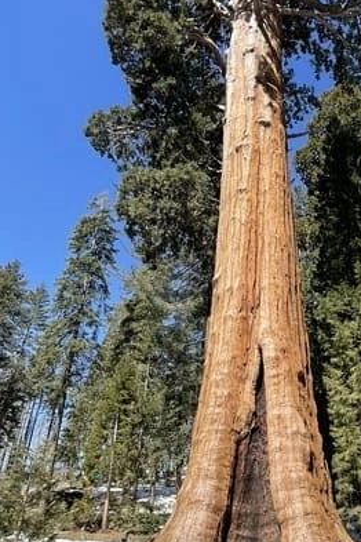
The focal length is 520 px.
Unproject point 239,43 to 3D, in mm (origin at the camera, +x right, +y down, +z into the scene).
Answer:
(1416, -5433, 12125)

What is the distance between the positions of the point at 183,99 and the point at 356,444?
33.4ft

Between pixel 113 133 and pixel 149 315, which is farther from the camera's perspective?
pixel 149 315

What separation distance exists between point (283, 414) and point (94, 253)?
2437 centimetres

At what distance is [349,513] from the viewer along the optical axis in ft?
39.8

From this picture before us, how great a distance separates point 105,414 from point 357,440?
12.1 m

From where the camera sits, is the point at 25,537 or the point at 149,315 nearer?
the point at 25,537

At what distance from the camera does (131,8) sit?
43.1ft

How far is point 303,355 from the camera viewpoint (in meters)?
8.86

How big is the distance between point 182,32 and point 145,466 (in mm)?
18164

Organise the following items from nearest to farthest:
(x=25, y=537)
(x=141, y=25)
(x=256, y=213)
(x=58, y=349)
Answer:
(x=25, y=537), (x=256, y=213), (x=141, y=25), (x=58, y=349)

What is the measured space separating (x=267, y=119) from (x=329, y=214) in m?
6.52

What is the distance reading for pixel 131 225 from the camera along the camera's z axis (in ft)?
46.1

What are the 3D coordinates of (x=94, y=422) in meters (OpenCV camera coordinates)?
(-3.47, 6.25, 22.13)

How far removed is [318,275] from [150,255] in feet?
17.9

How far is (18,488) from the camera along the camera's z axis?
21.4 ft

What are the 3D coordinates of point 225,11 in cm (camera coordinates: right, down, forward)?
(122, -697, 1367)

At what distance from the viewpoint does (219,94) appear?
49.4 ft

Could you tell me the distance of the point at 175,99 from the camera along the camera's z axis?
1464 cm

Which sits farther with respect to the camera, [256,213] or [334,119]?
[334,119]

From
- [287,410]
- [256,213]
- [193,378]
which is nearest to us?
[287,410]

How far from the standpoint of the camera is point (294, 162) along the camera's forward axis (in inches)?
759

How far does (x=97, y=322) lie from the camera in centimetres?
2902
